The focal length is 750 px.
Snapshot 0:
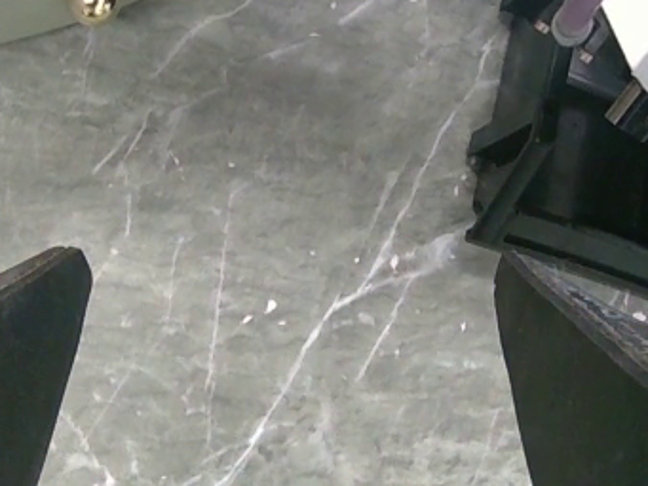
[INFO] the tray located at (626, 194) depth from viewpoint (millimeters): 416
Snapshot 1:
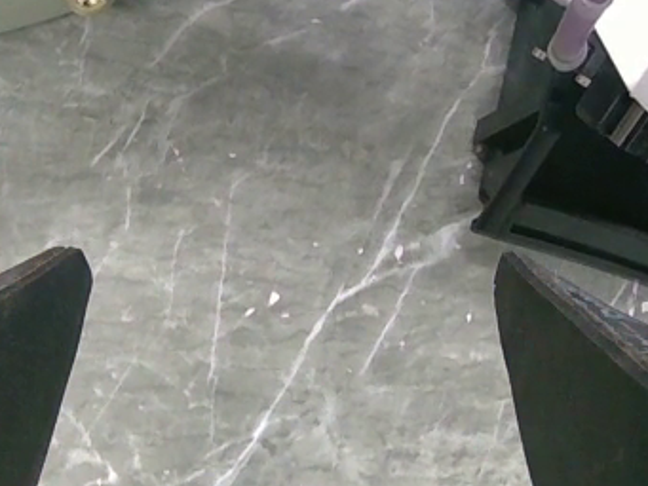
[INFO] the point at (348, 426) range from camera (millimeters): 363
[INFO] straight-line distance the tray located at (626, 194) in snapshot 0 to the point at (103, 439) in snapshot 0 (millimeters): 301
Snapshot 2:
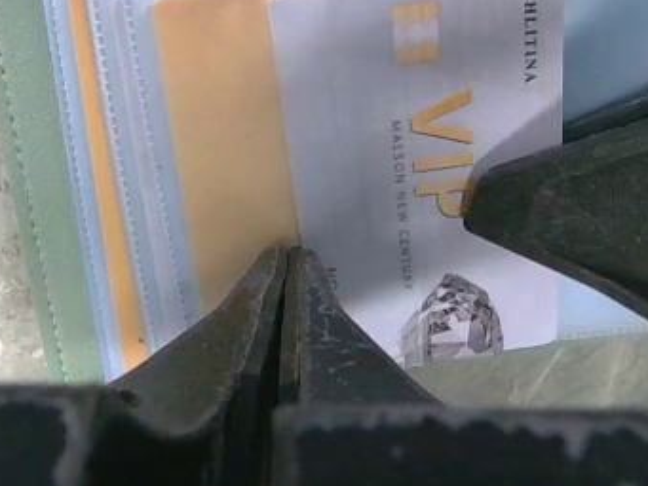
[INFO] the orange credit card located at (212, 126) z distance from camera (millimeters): 145
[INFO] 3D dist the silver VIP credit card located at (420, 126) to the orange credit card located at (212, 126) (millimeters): 42
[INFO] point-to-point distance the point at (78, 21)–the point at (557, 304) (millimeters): 129
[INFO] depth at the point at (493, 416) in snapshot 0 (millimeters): 387
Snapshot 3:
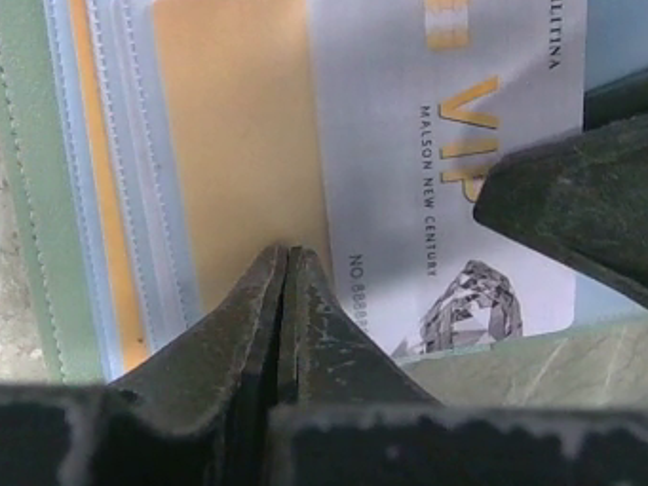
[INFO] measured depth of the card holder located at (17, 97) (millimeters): 137
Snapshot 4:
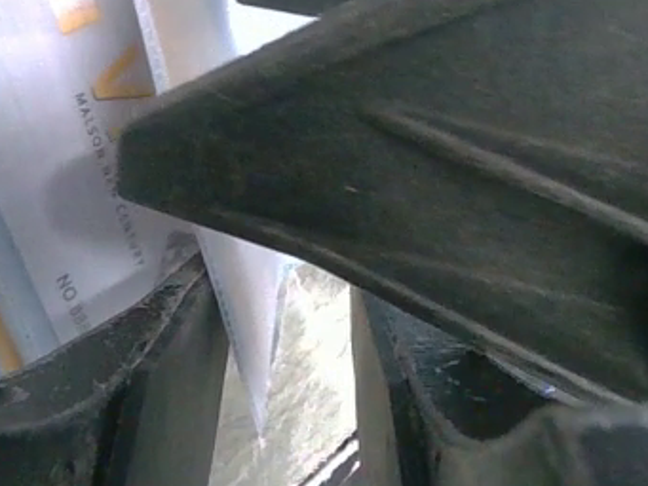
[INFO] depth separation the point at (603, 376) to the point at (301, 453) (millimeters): 132
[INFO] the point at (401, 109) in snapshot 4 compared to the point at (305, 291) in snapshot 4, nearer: point at (401, 109) in snapshot 4
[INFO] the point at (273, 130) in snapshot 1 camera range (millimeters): 367
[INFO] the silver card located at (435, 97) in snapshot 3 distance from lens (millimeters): 156
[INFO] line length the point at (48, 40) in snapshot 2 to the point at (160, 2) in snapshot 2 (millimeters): 22
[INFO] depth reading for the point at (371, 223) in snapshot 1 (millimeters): 375
